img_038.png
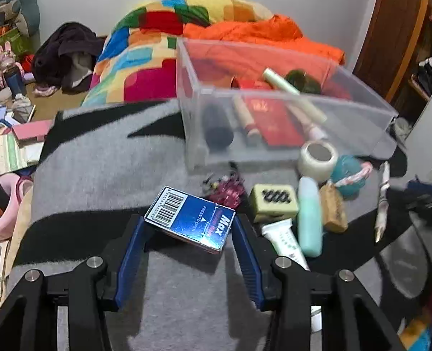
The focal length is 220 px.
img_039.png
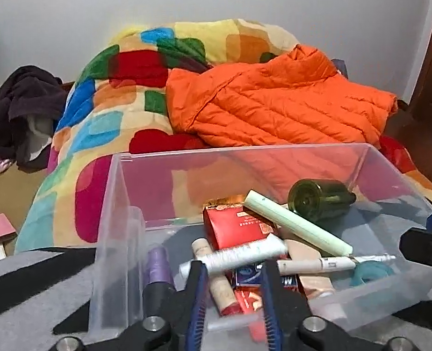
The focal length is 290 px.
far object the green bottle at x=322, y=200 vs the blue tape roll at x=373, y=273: the green bottle
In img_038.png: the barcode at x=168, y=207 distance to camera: 123 millimetres
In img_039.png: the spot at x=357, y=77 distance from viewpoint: 1886 millimetres
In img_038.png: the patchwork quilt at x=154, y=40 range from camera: 586 millimetres
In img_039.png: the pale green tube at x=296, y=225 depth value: 233 millimetres
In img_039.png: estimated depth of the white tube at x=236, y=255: 208 millimetres
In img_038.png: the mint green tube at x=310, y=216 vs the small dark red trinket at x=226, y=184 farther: the small dark red trinket
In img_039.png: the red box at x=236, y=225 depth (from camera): 238 millimetres
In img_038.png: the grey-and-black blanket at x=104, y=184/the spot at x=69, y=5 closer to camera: the grey-and-black blanket at x=104, y=184
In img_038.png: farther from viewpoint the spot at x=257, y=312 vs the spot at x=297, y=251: the spot at x=297, y=251
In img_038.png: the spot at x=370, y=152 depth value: 248 millimetres
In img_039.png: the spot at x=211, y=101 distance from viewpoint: 543 millimetres
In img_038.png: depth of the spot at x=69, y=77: 665 millimetres
